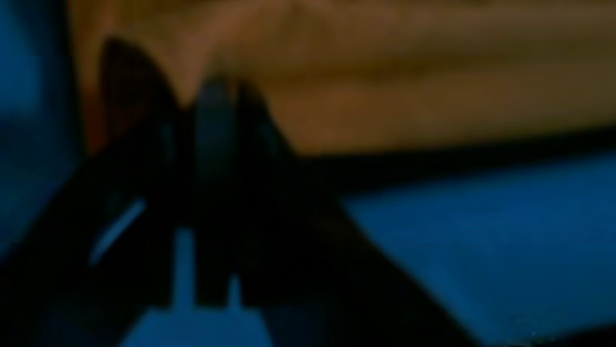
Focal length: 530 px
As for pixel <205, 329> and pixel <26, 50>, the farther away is pixel <205, 329>.
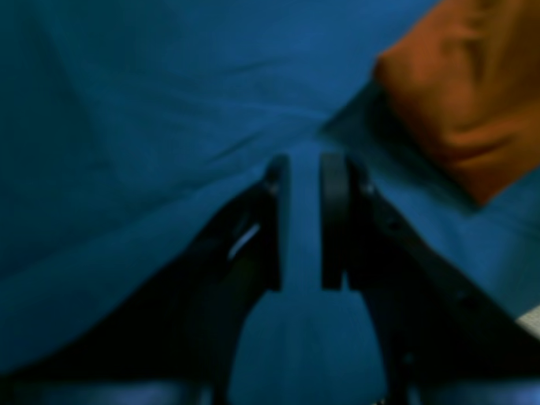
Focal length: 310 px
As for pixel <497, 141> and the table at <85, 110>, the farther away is the table at <85, 110>.
